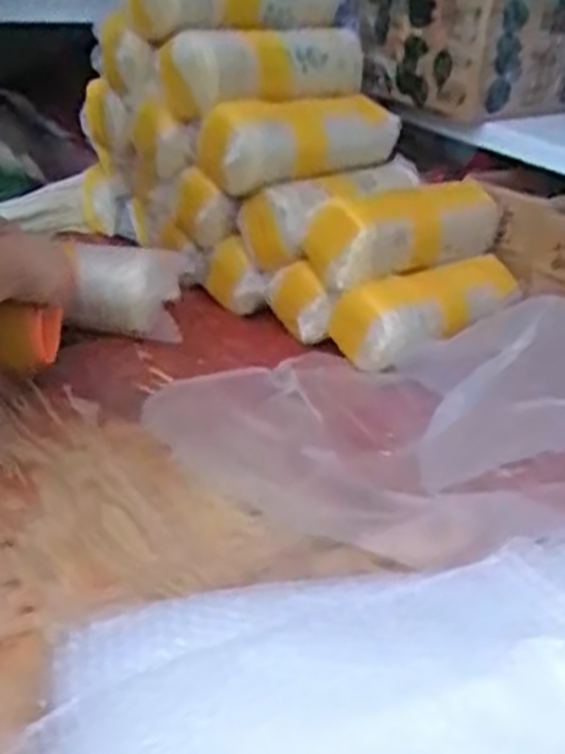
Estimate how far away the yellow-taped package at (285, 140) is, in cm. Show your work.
Opposite edges: (196, 151), (397, 141)
Actual size: about 24.0 cm
Size in the image = sqrt((397 - 196)^2 + (151 - 141)^2) = 201 px
Focal length: about 900 px
Depth = focal length * actual size / size in the image = 900 * 24.0 / 201 = 107.5 cm
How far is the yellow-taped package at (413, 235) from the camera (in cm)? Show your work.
Opposite edges: (303, 255), (495, 202)
Actual size: about 22.5 cm
Size in the image = sqrt((495 - 303)^2 + (255 - 202)^2) = 199 px
Depth = focal length * actual size / size in the image = 900 * 22.5 / 199 = 101.8 cm
